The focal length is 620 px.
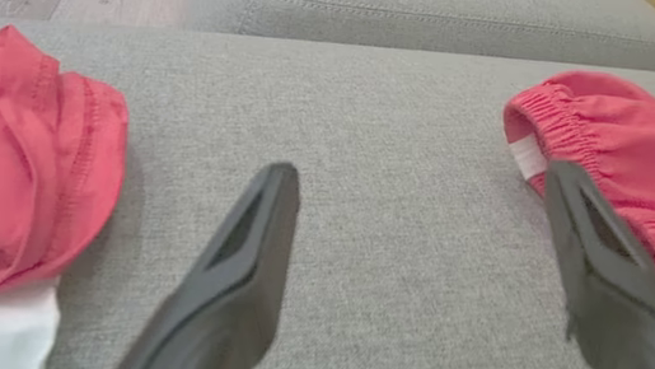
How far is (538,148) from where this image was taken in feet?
0.915

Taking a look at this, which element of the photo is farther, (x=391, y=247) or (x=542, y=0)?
(x=542, y=0)

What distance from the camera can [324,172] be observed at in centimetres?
26.4

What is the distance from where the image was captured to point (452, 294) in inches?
8.56

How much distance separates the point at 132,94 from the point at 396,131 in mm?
124

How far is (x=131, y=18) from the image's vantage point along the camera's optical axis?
4.029 feet

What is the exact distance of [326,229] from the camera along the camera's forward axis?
23.7cm

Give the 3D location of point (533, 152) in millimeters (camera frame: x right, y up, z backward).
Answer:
(96, 15, -280)

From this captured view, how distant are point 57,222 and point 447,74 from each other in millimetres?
249

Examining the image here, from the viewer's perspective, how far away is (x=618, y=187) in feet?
0.772

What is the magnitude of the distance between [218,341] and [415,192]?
7.56 inches

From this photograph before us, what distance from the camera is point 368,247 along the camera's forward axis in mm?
231

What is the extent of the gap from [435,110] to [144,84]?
14.6 centimetres

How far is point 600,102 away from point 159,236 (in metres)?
0.182

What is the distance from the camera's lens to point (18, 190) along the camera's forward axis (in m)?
0.191

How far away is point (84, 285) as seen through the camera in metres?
0.204

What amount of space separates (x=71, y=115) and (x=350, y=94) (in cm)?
14.4

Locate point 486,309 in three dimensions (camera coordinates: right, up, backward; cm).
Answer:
(5.5, -4.3, -21.3)

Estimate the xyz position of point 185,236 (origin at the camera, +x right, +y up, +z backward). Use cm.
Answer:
(-4.8, -1.7, -22.5)
